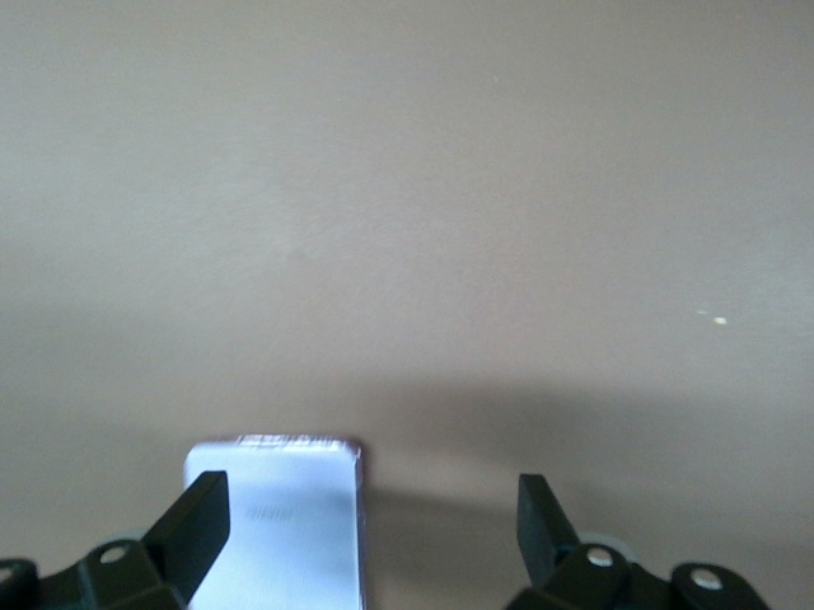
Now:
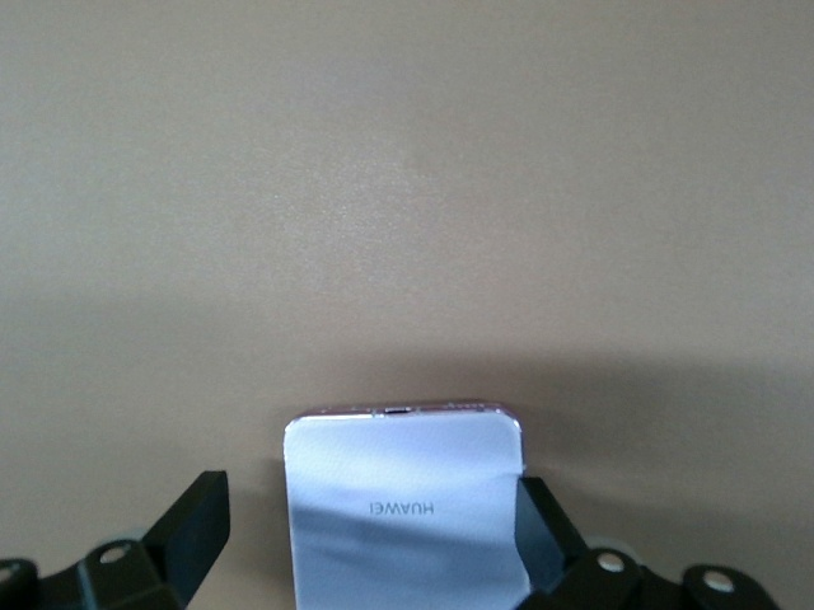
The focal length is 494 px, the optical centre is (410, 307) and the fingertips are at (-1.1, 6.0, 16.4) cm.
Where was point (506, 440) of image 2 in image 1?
[344, 468]
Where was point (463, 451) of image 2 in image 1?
[312, 476]
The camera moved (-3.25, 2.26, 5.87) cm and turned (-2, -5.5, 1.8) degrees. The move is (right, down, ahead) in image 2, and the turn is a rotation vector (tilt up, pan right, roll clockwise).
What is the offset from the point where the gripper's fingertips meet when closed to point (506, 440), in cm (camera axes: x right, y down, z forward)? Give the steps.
Match in image 1: (344, 468)
Lens distortion: small
Corrected for the turn = (344, 468) rotated by (2, 5.5, -1.8) degrees = (397, 449)
Parallax in x = 397 - 506 = -109 px
Pixels from centre = 397 - 410 = -13 px
Depth = (focal length × move right - pixels from centre × move ahead) / parallax = (494 × (-3.25) - (-13) × 5.87) / (-109) = (-1605.5 - (-76.31)) / (-109) = -1529.19 / (-109) = 14.0 cm
Right of the camera = (x - centre x) × depth / focal length = (506 - 410) × 14.0 / 494 = 2.7 cm
Down from the camera = (y - centre y) × depth / focal length = (440 - 307) × 14.0 / 494 = 3.8 cm
Offset = (right, down, depth) - fingertips = (2.7, 3.8, 14.0) - (-1.1, 6.0, 16.4) = (3.8, -2.2, -2.4) cm
Between the fingers? no
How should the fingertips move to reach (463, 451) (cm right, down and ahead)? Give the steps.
Match in image 1: (312, 476)
Lens distortion: small
Corrected for the turn = (312, 476) rotated by (2, 5.5, -1.8) degrees = (366, 457)
Parallax in x = 366 - 463 = -97 px
Pixels from centre = 366 - 410 = -44 px
Depth = (focal length × move right - pixels from centre × move ahead) / parallax = (494 × (-3.25) - (-44) × 5.87) / (-97) = (-1605.5 - (-258.28)) / (-97) = -1347.22 / (-97) = 13.9 cm
Right of the camera = (x - centre x) × depth / focal length = (463 - 410) × 13.9 / 494 = 1.5 cm
Down from the camera = (y - centre y) × depth / focal length = (451 - 307) × 13.9 / 494 = 4.1 cm
Offset = (right, down, depth) - fingertips = (1.5, 4.1, 13.9) - (-1.1, 6.0, 16.4) = (2.6, -1.9, -2.5) cm
Between the fingers? no
